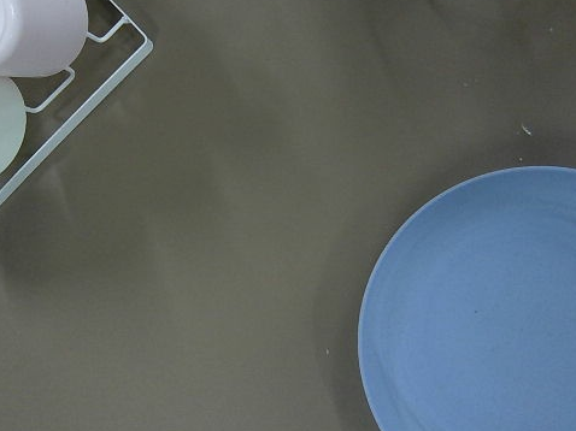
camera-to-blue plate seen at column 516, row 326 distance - 376 millimeters
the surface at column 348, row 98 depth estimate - 395 millimeters
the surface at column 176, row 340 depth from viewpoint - 399 millimeters
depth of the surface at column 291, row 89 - 399 millimeters
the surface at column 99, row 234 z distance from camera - 408 millimeters
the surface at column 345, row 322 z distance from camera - 389 millimeters
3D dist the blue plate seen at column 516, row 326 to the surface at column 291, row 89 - 221 millimeters
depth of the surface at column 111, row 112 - 411 millimeters
